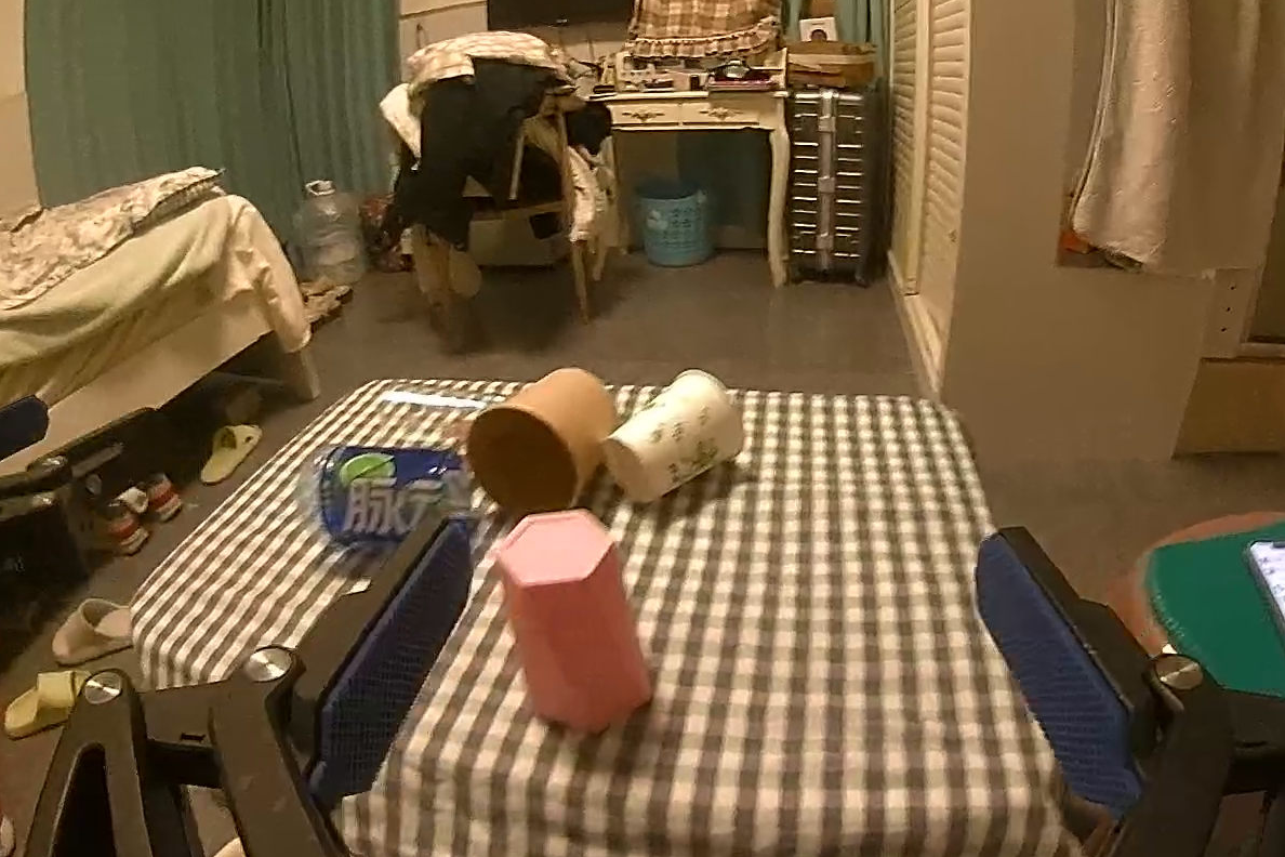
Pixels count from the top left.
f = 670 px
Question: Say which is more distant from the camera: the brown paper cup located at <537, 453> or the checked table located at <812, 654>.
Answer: The brown paper cup, I'd say.

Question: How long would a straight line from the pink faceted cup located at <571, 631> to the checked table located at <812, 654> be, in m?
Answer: About 0.13 meters apart.

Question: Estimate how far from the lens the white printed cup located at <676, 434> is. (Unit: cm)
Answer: I'd estimate 45 centimeters.

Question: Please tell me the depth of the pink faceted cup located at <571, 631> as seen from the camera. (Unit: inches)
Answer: 10 inches from the camera.

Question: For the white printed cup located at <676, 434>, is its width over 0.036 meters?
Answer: yes

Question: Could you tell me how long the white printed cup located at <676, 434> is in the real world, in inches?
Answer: Approximately 4 inches.

